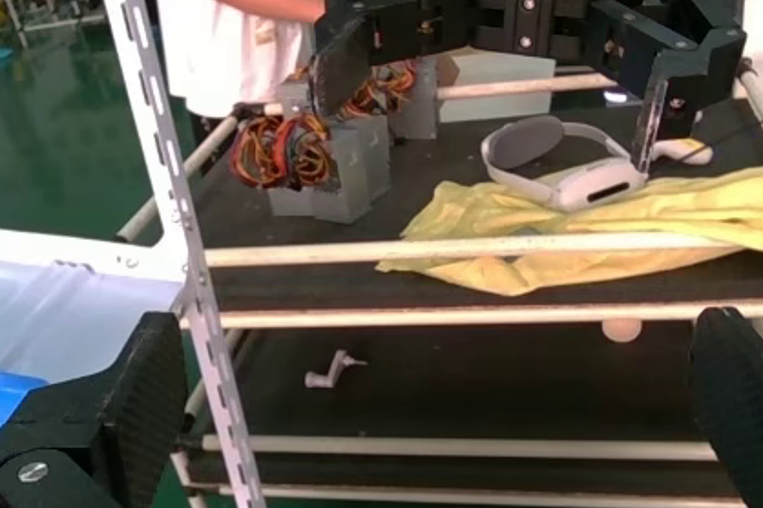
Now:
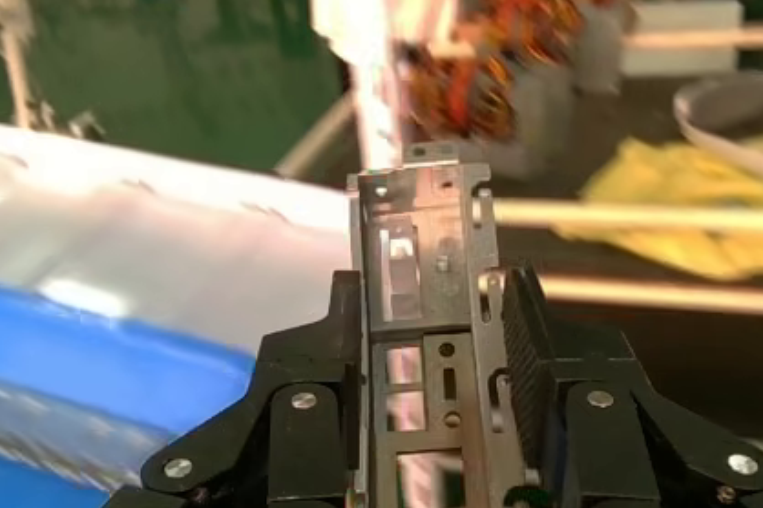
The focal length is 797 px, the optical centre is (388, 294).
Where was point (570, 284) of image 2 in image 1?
[389, 312]
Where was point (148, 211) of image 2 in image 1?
out of view
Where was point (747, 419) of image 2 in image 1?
[567, 420]
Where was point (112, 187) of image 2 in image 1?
out of view
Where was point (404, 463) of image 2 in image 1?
hidden
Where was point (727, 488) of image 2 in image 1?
on the gripper
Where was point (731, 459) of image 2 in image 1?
on the gripper
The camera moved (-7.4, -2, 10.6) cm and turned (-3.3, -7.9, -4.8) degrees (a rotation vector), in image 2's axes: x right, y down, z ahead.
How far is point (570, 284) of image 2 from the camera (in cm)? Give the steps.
In image 1: (389, 312)
Lens distortion: small
With the camera's turn undone = (389, 312) rotated by (3.3, 7.9, 4.8) degrees = (500, 271)
Parallax in x = 500 − 570 = -70 px
Pixels from centre = 500 − 388 = 112 px
Depth = (focal length × move right − pixels from centre × move ahead) ÷ parallax = (797 × (-7.4) − 112 × 10.6) ÷ (-70) = (-5897.8 − 1187.2) ÷ (-70) = -7085 ÷ (-70) = 101.2 cm
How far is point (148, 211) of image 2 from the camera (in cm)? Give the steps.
In image 1: out of view, so can't triangulate
Depth by eye ≈ 59.0 cm
